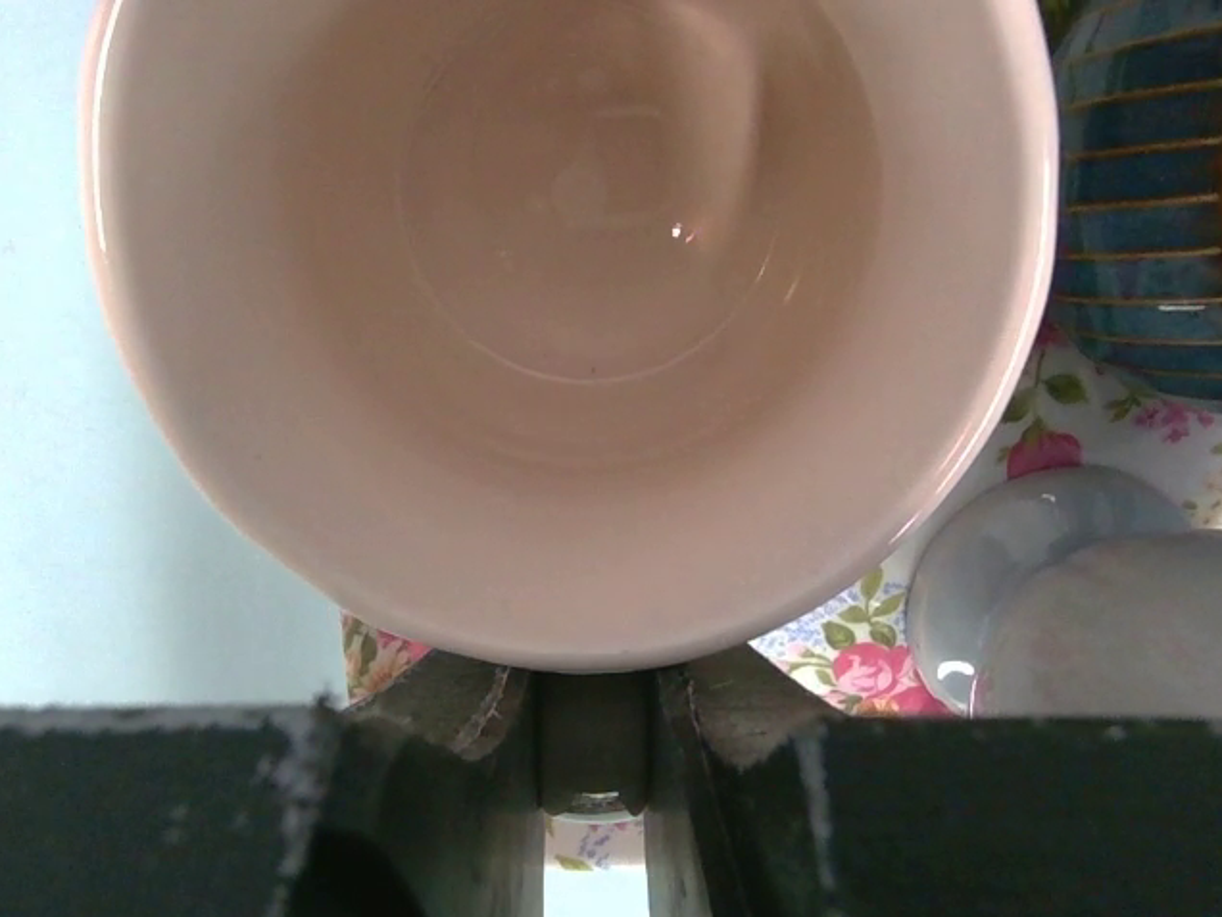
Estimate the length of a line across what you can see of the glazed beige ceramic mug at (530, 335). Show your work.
Actual size ≈ 9.0 cm
Edges: (114, 335), (1030, 335)
Size in the image = 1030 − 114 = 916 px
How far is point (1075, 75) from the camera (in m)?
0.12
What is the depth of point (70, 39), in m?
0.16
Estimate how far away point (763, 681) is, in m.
0.09
